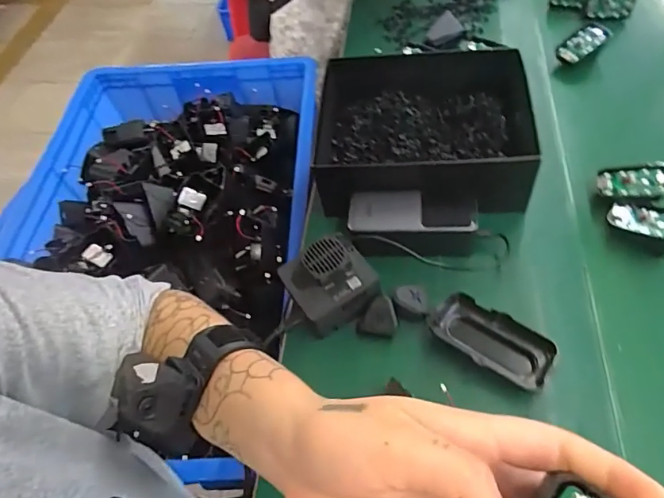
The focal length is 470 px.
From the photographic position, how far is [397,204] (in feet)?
1.567

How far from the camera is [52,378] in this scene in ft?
0.913

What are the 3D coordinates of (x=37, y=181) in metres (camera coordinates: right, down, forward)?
(-0.423, -0.098, 0.708)

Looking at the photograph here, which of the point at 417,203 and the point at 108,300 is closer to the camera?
the point at 108,300

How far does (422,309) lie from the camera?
0.444 metres

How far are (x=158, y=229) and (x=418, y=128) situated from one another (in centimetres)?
33.2

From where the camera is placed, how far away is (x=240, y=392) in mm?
259

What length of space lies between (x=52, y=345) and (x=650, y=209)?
53.8cm

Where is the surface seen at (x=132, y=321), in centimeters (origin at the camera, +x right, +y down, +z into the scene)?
(-13.8, 5.1, 33.7)

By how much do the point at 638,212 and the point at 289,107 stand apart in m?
0.590

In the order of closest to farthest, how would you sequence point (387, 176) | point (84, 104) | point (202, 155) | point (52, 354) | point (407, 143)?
point (52, 354), point (387, 176), point (407, 143), point (202, 155), point (84, 104)

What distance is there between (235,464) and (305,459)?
0.275 m

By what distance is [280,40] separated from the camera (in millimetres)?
960

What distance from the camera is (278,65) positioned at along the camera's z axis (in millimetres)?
805

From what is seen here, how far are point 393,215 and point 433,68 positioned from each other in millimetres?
218

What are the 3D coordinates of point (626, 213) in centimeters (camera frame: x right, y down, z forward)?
(31.0, -3.7, 46.7)

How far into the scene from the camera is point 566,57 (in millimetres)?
627

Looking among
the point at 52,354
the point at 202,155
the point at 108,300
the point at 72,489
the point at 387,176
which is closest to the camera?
the point at 72,489

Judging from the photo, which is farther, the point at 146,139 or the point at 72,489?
the point at 146,139

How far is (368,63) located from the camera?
1.856 feet

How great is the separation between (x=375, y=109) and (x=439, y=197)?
0.540 feet

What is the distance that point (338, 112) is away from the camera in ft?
1.973

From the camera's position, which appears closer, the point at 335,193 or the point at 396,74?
the point at 335,193
